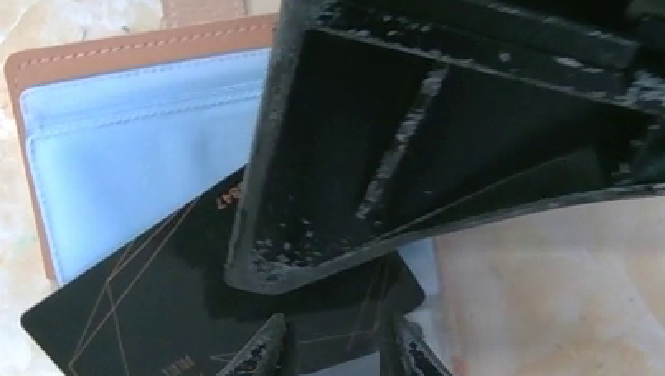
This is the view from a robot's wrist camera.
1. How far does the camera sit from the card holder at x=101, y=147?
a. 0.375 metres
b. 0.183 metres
b. 0.183 metres
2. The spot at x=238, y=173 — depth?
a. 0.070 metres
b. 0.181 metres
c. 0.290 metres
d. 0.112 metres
b. 0.181 metres
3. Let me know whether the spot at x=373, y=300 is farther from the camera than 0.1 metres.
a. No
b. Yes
b. Yes
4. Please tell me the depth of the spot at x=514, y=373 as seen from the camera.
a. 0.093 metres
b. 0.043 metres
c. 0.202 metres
c. 0.202 metres
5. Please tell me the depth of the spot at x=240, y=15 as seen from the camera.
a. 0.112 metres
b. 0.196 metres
b. 0.196 metres
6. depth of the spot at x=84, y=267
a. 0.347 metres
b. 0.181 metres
b. 0.181 metres
